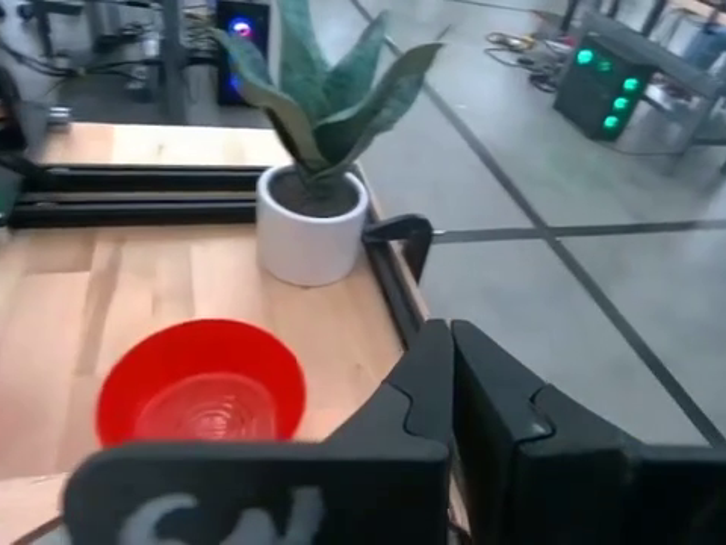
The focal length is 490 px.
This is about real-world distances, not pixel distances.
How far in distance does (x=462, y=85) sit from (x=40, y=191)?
301.9cm

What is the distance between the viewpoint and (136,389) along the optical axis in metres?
0.315

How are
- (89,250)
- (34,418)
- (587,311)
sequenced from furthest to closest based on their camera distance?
(587,311) → (89,250) → (34,418)

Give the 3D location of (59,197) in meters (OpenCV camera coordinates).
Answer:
(-0.266, -0.066, 0.450)

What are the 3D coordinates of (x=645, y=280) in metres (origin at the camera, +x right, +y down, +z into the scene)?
(1.106, 0.032, 1.821)

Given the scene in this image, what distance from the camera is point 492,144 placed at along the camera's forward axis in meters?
2.517

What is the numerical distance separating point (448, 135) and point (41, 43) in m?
1.881

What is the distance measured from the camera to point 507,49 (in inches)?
142.30

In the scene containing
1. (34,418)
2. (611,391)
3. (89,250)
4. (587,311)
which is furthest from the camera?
(587,311)

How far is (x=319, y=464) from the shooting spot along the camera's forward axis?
3.4cm

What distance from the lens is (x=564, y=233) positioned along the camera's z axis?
199.3cm

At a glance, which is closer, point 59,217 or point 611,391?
point 59,217

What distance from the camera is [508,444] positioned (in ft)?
0.202

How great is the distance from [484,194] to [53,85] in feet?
5.754

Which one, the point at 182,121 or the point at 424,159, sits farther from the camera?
the point at 424,159

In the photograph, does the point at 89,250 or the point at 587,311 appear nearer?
the point at 89,250

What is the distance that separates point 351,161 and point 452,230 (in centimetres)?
153.2

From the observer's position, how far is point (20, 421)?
1.023 feet

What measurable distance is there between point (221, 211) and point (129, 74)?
1.847m

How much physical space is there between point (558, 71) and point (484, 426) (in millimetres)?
3618

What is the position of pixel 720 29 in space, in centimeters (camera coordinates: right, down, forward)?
(184.2, -125.1, 234.9)

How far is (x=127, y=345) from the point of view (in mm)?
364

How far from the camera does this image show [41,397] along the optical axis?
1.067 ft
